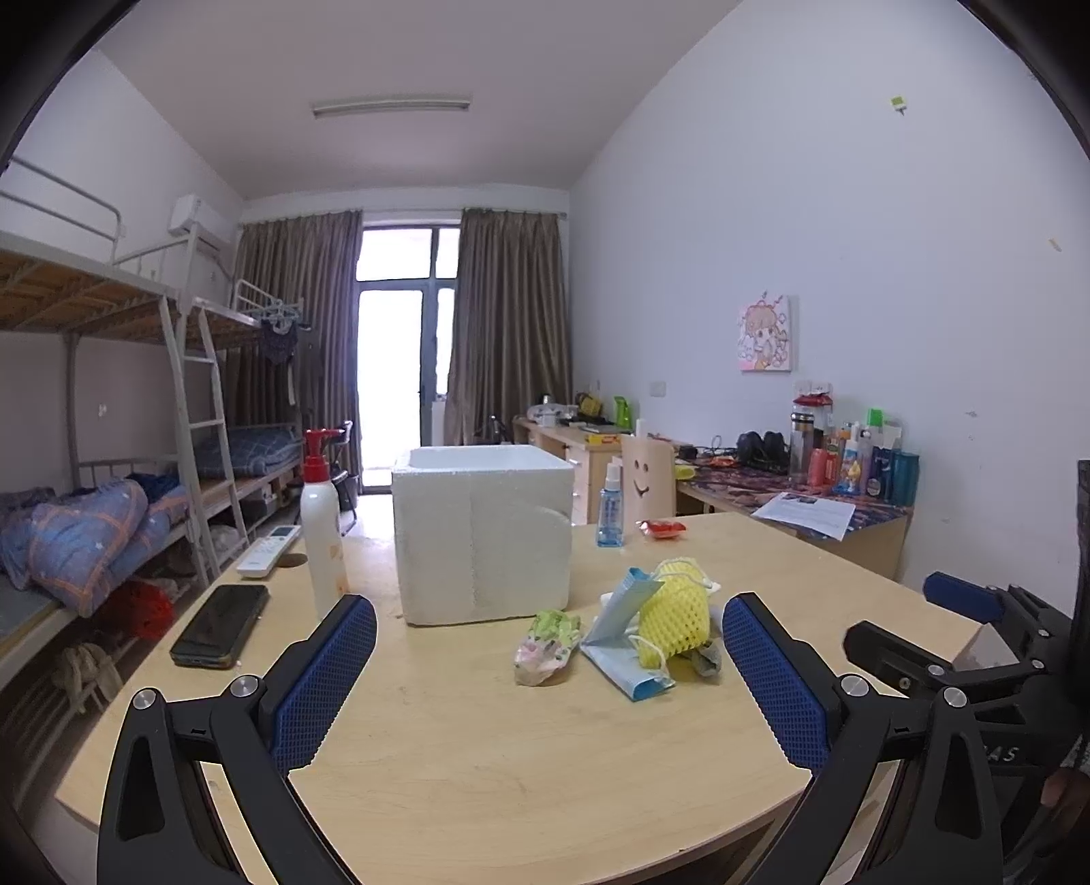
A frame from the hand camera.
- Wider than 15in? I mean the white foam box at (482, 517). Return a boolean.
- false
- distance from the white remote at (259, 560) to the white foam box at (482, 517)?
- 13.7in
